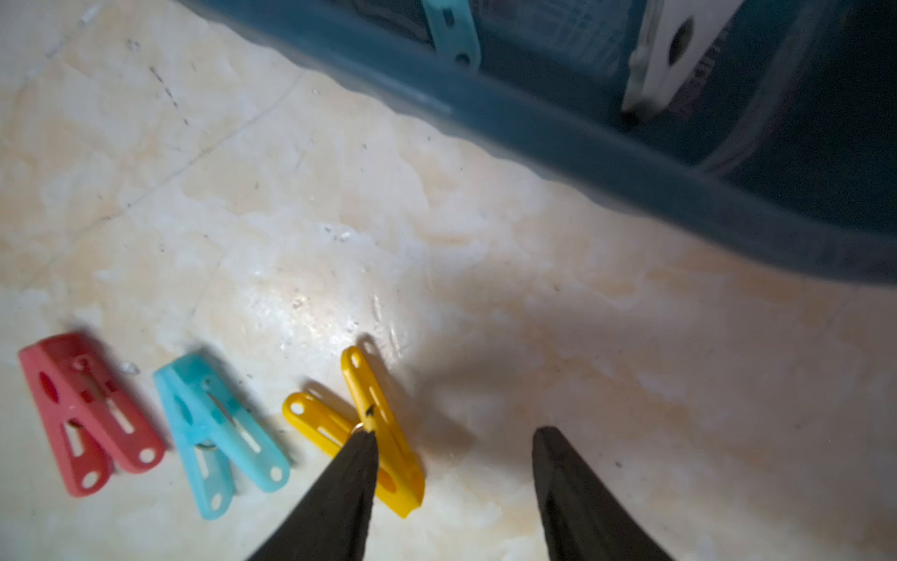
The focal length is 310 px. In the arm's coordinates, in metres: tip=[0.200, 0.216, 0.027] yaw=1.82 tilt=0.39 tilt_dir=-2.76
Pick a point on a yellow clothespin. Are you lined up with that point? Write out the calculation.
Yellow clothespin: pixel (325, 427)
Spot straight below the gripper: (454, 419)
Error right in the picture ~ -0.044 m
Error up in the picture ~ 0.000 m
Picture right, in the arm's axes = (cos(yaw), sin(yaw)) = (cos(1.82), sin(1.82)) = (-0.247, 0.969)
Picture up, in the arm's axes = (-sin(yaw), cos(yaw)) = (-0.969, -0.247)
Move = error right * picture right + error up * picture up = -0.044 * (-0.247, 0.969) + 0.000 * (-0.969, -0.247) = (0.011, -0.043) m
New position = tip + move = (0.200, 0.216) + (0.011, -0.043) = (0.211, 0.173) m
Distance to move = sqrt(0.011**2 + (-0.043)**2) = 0.044 m
Lined up (within 0.02 m)? 0.044 >= 0.02, so no
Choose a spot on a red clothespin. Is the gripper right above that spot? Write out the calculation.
Red clothespin: pixel (79, 398)
Spot straight below the gripper: (454, 419)
Error right in the picture ~ -0.130 m
Error up in the picture ~ 0.009 m
Picture right, in the arm's axes = (cos(yaw), sin(yaw)) = (cos(1.82), sin(1.82)) = (-0.247, 0.969)
Picture up, in the arm's axes = (-sin(yaw), cos(yaw)) = (-0.969, -0.247)
Move = error right * picture right + error up * picture up = -0.130 * (-0.247, 0.969) + 0.009 * (-0.969, -0.247) = (0.023, -0.128) m
New position = tip + move = (0.200, 0.216) + (0.023, -0.128) = (0.223, 0.088) m
Distance to move = sqrt(0.023**2 + (-0.128)**2) = 0.130 m
Lined up (within 0.02 m)? 0.130 >= 0.02, so no
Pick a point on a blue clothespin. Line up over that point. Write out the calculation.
Blue clothespin: pixel (216, 431)
Spot straight below the gripper: (454, 419)
Error right in the picture ~ -0.081 m
Error up in the picture ~ 0.000 m
Picture right, in the arm's axes = (cos(yaw), sin(yaw)) = (cos(1.82), sin(1.82)) = (-0.247, 0.969)
Picture up, in the arm's axes = (-sin(yaw), cos(yaw)) = (-0.969, -0.247)
Move = error right * picture right + error up * picture up = -0.081 * (-0.247, 0.969) + 0.000 * (-0.969, -0.247) = (0.020, -0.078) m
New position = tip + move = (0.200, 0.216) + (0.020, -0.078) = (0.220, 0.138) m
Distance to move = sqrt(0.020**2 + (-0.078)**2) = 0.081 m
Already lined up (within 0.02 m)? 0.081 >= 0.02, so no
